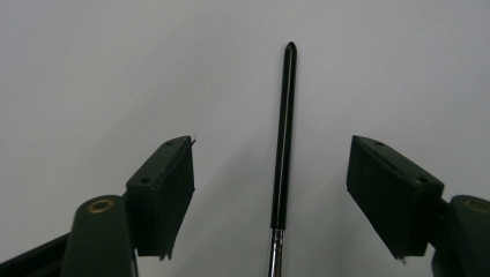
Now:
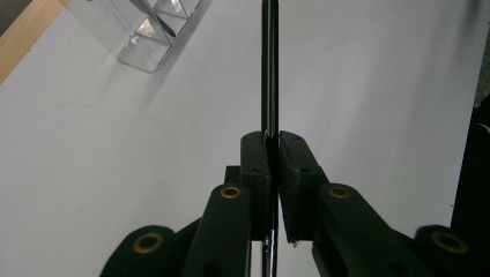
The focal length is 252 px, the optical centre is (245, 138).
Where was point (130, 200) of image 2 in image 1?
[234, 55]
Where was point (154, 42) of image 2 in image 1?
out of view
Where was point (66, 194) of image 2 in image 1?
[142, 25]
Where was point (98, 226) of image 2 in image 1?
[179, 80]
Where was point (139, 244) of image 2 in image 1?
on the gripper
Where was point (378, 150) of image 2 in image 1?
out of view
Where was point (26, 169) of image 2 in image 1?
out of view
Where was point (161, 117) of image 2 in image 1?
out of view
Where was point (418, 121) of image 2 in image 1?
out of view
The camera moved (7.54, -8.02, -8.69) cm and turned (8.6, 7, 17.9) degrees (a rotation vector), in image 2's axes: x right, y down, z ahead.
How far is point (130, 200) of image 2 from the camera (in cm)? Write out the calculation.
In image 1: (234, 55)
Lens distortion: small
Corrected for the turn = (234, 55) rotated by (-8.6, -7, -17.9) degrees = (185, 105)
Disparity in y = 105 - 200 = -95 px
Pixels from centre = 105 - 138 = -33 px
Depth = (focal length × move down - pixels from centre × move ahead) / disparity = (252 × (-8.02) - (-33) × (-8.69)) / (-95) = (-2021.04 - 286.77) / (-95) = -2307.81 / (-95) = 24.3 cm
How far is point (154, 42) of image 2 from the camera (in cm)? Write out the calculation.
In image 1: out of view, so can't triangulate
Depth by eye ≈ 26.9 cm
